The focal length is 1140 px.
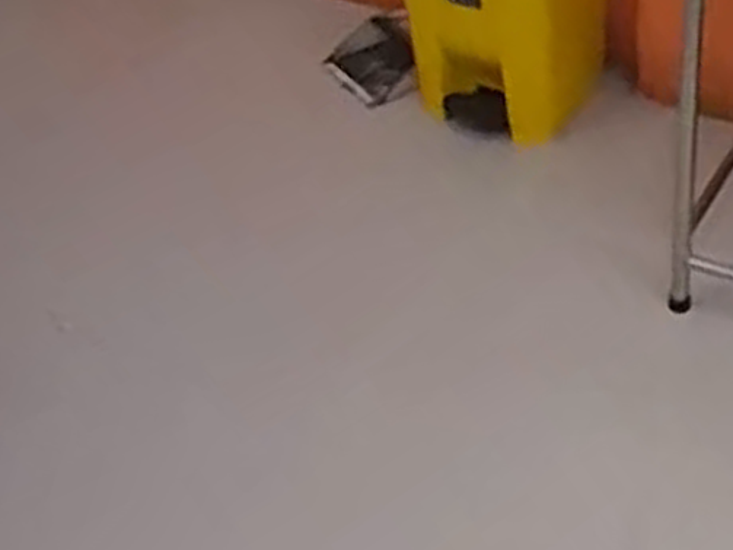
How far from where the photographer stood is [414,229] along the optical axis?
90.29 inches

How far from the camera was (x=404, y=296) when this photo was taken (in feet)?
7.37

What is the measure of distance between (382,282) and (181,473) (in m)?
0.52

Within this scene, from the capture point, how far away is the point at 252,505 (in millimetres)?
2041

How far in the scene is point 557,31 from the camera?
2.10 meters

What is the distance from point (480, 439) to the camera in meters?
2.08

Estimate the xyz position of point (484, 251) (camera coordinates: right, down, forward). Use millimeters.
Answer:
(226, -44, 2181)

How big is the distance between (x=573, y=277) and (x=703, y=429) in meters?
0.36

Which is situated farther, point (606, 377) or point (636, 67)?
point (636, 67)

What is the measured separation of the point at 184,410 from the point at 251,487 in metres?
0.17

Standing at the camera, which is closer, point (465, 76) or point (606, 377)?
point (606, 377)

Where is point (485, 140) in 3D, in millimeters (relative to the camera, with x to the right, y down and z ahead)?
(235, -263, 2239)

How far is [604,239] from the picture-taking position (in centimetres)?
201.3

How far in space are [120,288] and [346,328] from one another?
44.3 centimetres

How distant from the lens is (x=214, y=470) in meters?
2.05

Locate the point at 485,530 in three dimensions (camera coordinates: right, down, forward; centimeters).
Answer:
(21.5, 44.3, 204.1)

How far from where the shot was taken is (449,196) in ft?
7.47

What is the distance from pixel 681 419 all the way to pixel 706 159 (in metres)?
0.45

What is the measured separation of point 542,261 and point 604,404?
299 millimetres

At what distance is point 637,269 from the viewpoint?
1.96 m
